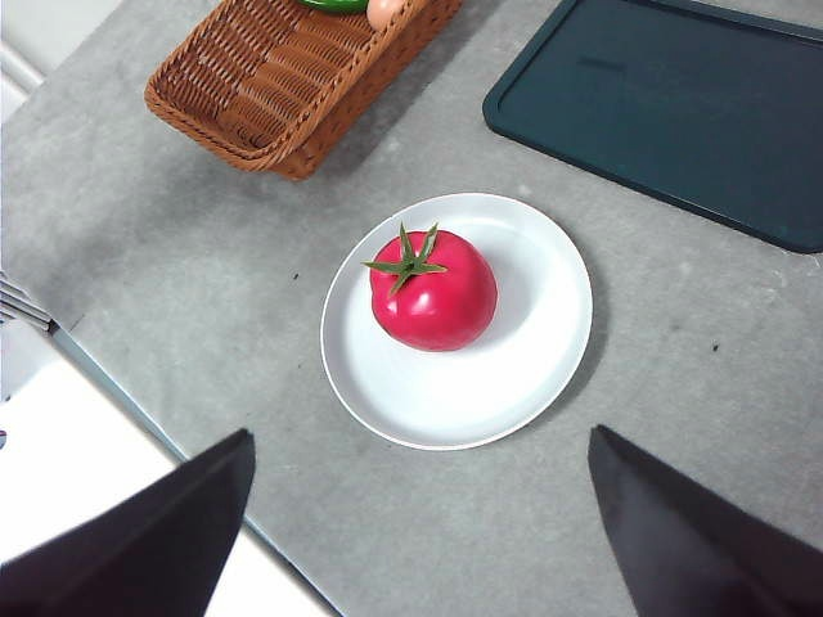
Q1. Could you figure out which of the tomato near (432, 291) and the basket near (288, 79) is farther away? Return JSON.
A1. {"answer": "basket"}

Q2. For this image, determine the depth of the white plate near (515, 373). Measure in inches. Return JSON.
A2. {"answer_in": 14.6}

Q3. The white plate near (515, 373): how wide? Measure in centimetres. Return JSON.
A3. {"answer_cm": 18.6}

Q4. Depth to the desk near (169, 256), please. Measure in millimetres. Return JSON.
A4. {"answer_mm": 513}

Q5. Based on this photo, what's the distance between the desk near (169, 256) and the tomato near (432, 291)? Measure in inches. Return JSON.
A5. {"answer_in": 11.3}

